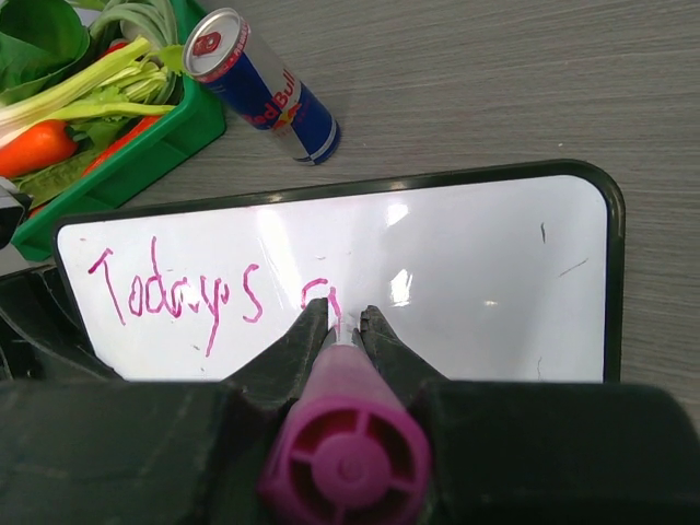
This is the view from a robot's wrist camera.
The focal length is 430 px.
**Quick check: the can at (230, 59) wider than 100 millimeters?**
no

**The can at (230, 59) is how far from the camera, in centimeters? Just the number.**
26.9

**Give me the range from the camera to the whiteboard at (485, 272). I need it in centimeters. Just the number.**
17.1

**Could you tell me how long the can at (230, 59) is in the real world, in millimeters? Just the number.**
138

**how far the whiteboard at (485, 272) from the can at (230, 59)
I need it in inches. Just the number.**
8.3

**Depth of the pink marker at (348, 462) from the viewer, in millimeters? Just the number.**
48

